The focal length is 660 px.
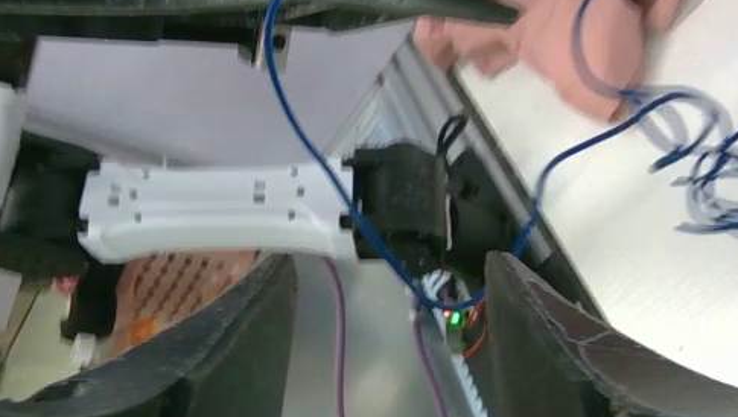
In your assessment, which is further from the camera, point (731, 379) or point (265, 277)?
point (731, 379)

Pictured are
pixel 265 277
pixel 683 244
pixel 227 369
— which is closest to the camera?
pixel 227 369

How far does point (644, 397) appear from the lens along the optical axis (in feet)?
0.224

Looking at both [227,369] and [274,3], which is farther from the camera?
[274,3]

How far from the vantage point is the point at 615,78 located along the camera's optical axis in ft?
1.501

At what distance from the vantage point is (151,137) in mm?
780

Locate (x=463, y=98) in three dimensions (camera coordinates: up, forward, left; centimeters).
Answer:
(11.0, 64.7, -9.4)

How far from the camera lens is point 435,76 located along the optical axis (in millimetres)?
692

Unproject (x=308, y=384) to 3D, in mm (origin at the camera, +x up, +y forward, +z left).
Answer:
(-193, 731, 66)

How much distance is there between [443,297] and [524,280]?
1.550 feet

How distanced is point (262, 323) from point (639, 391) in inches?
2.55

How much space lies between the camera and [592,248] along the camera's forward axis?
18.72 inches

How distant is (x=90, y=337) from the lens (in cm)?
78.7

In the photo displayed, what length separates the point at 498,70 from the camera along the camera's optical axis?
23.87 inches

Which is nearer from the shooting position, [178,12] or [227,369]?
[227,369]

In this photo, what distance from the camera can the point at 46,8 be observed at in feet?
0.493

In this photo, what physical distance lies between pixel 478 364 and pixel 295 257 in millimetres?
358

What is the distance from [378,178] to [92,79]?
407 millimetres

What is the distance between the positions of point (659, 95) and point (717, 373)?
0.196 meters

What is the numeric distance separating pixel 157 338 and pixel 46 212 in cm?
41.3

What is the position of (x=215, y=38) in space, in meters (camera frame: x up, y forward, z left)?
(0.052, 0.201, 0.047)

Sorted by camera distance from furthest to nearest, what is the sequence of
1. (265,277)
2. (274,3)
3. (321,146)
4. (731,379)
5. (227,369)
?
1. (321,146)
2. (731,379)
3. (274,3)
4. (265,277)
5. (227,369)

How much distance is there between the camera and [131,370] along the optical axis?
83 millimetres
